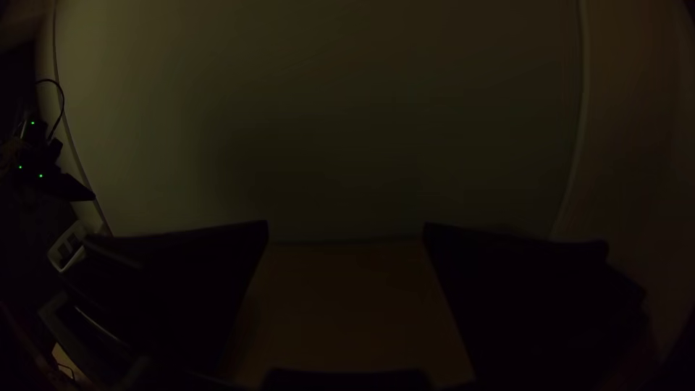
**Question:** Does the gap between the lens and the spot at column 258, row 14 exceed 900mm? Return JSON.
**Answer:** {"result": false}

**Question:** I want to know how far the spot at column 139, row 170 is from the camera. (in millimetres) Return JSON.
**Answer:** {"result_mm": 558}

**Question:** Checking: how far is the spot at column 258, row 14 from the spot at column 386, row 368 (millimetres)? Return JSON.
**Answer:** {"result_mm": 633}

**Question:** Which sits further from the lens, the spot at column 485, row 205 or the spot at column 259, row 299? Return JSON.
**Answer:** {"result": "spot at column 485, row 205"}

**Question:** Report the depth value at the spot at column 187, row 72. (in millimetres) Return JSON.
**Answer:** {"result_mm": 429}

**Question:** Which of the spot at column 386, row 368 and the spot at column 296, row 300 is at the greater distance from the camera? Return JSON.
**Answer:** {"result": "spot at column 296, row 300"}

